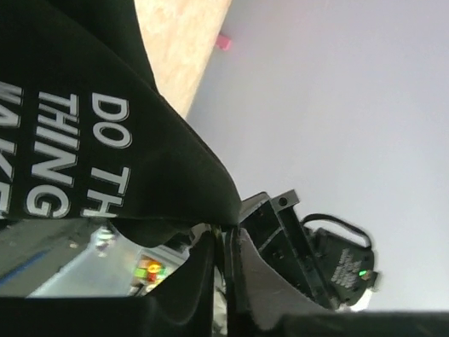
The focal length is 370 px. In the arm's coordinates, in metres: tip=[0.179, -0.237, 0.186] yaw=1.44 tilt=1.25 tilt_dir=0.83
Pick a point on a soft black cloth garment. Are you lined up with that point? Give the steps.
Soft black cloth garment: at (39, 39)
Spot straight below the gripper: (188, 219)
Gap right in the picture ≈ 0.037 m (measured parallel to the ground, though from here the point appears left of the landing spot)
Gap up in the picture ≈ 0.032 m
Picture right, in the arm's axes = (cos(yaw), sin(yaw)) = (cos(1.44), sin(1.44)) = (0.130, 0.991)
Picture up, in the arm's axes = (-sin(yaw), cos(yaw)) = (-0.991, 0.130)
Move = gap right * picture right + gap up * picture up = 0.037 * (0.130, 0.991) + 0.032 * (-0.991, 0.130) = (-0.027, 0.041) m
Target = tip + move = (0.179, -0.237) + (-0.027, 0.041) = (0.152, -0.196) m
Distance to move = sqrt((-0.027)^2 + 0.041^2) = 0.049 m
Lined up (within 0.02 m)? 0.049 >= 0.02, so no
